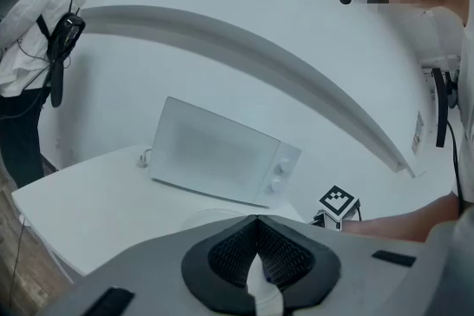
Please work out how wide the microwave is. (in mm) Just the number.
245

